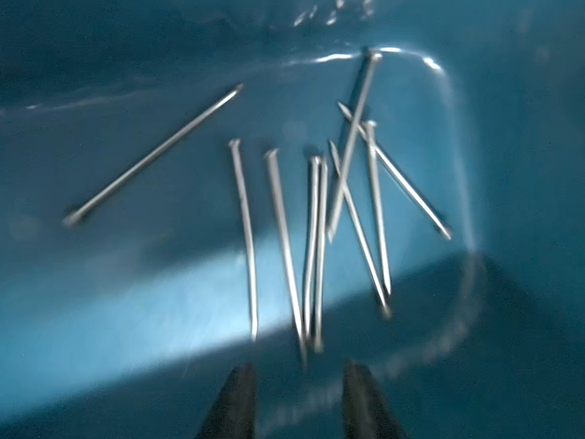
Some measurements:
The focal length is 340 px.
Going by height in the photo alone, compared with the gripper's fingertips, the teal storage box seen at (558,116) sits higher.
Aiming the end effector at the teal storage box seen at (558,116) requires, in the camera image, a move up.
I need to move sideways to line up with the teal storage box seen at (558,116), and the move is 3.4 in right.
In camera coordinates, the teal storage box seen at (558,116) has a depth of 4.5 in.
